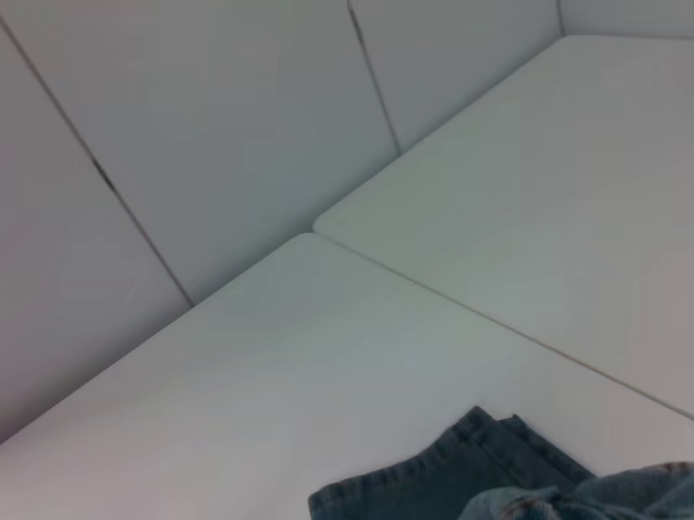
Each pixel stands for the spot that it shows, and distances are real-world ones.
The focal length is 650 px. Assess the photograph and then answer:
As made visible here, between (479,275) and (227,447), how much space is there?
316mm

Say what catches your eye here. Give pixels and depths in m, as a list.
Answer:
- panelled wall (217, 131): 0.801 m

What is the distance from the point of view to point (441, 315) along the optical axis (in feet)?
2.24

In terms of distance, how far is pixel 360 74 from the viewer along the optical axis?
35.02 inches

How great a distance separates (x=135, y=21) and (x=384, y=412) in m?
0.48

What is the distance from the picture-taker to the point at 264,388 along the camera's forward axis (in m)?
0.70

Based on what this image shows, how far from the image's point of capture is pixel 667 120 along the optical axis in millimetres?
807

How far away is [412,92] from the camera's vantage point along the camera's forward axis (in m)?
0.95

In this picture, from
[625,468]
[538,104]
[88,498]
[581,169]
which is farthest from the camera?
[538,104]

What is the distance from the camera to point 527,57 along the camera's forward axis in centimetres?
106.7

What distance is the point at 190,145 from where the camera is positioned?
787 millimetres

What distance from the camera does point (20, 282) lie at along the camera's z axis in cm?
73.3

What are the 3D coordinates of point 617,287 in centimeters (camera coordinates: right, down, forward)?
(24.9, 2.5, 62.5)

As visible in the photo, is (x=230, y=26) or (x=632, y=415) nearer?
(x=632, y=415)

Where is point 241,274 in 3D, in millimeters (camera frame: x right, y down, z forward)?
(-155, 18, 901)

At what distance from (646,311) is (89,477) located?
1.870ft

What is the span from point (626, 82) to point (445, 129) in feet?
0.84

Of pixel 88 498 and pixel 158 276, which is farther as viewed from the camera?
pixel 158 276
